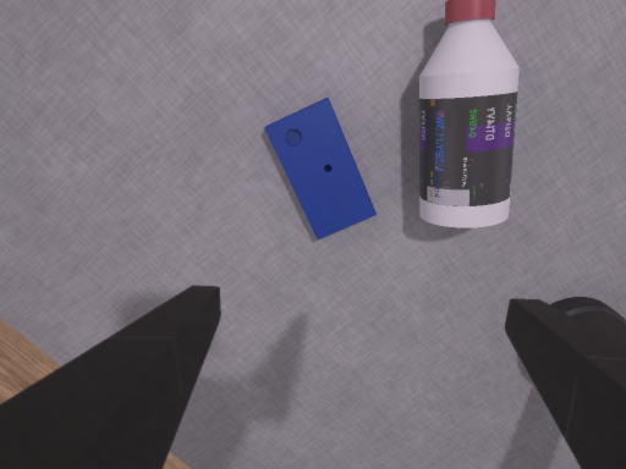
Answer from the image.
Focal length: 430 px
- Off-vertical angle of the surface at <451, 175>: 56 degrees
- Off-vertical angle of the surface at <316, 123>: 90 degrees
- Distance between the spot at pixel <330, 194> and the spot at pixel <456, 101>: 109 mm
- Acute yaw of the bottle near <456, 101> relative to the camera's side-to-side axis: 85 degrees
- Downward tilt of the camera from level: 70 degrees
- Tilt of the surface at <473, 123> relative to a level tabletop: 12 degrees
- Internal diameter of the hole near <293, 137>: 12 mm
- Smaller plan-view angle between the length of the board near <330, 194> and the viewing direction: 20 degrees
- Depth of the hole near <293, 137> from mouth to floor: 4 mm
